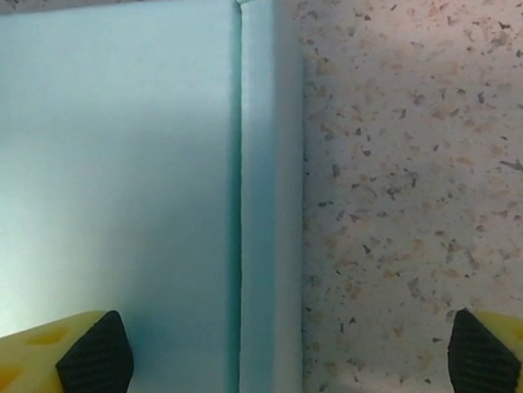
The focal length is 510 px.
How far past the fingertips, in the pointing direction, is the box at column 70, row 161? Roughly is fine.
2 centimetres or so.
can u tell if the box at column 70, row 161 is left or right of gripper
It's left for the box at column 70, row 161.
